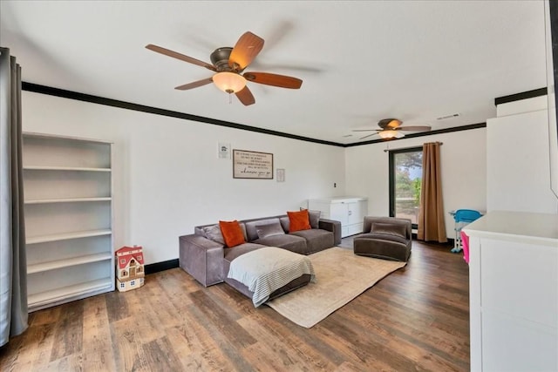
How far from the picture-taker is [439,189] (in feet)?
16.8

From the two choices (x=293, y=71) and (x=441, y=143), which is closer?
(x=293, y=71)

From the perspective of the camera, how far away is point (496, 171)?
9.92ft

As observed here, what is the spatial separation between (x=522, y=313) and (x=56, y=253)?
422cm

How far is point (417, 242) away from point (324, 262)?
2.64 m

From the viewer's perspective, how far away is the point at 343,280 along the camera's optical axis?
10.5 feet

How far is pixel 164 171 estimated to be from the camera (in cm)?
366

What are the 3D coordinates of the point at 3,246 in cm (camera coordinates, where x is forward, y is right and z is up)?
(190, -223, -49)

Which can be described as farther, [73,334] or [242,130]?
[242,130]

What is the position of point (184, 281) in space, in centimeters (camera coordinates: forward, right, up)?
(324, -130, -132)

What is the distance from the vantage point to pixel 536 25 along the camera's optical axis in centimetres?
176

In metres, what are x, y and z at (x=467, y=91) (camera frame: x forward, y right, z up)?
(3.01, 2.41, 1.21)

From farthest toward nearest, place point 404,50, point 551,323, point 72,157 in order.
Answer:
1. point 72,157
2. point 404,50
3. point 551,323

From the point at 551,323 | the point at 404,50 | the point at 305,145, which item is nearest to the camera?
the point at 551,323

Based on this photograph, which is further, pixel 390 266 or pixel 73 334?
pixel 390 266

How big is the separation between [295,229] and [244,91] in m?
3.07

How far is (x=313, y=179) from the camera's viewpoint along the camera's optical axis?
613 centimetres

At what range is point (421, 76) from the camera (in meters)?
2.60

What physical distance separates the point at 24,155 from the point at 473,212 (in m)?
6.78

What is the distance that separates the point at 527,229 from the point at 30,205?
4446 millimetres

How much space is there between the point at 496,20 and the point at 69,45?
3.39 metres

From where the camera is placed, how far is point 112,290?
2957 mm

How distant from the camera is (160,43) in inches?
79.6
